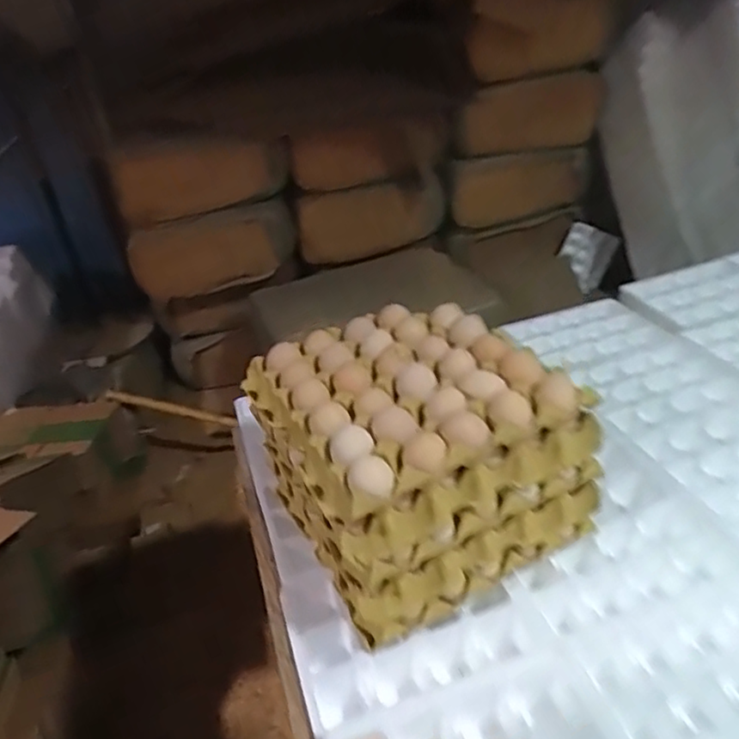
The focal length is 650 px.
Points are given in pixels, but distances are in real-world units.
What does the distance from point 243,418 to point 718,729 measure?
2.312 ft

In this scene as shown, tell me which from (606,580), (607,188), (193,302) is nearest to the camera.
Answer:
(606,580)

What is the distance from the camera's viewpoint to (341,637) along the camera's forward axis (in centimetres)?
66.1

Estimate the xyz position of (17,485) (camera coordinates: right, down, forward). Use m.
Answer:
(-0.713, 0.236, 1.312)

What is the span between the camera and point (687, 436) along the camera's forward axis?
0.888 meters

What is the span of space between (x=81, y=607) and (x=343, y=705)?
3.837 ft

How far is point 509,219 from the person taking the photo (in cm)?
249.6

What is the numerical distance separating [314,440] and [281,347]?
0.166 m

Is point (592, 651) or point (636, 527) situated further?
point (636, 527)

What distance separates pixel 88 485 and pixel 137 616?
0.418 meters

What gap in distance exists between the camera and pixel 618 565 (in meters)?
0.722

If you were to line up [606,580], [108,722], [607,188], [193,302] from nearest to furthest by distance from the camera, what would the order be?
[606,580]
[108,722]
[193,302]
[607,188]

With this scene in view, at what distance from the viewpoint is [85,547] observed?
1495mm

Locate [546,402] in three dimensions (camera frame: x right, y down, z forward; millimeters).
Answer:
(169, 31, 616)

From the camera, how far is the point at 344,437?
1.939 feet

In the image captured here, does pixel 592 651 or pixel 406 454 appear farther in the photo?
pixel 592 651

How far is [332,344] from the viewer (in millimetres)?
740

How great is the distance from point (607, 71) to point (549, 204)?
0.524 m

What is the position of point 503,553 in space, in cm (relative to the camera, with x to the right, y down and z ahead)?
(13.9, 19.0, 66.9)

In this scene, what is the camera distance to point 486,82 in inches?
86.73

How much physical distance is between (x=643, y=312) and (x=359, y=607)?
858 mm

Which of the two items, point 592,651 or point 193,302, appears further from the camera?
point 193,302

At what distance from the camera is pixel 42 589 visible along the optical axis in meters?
1.483
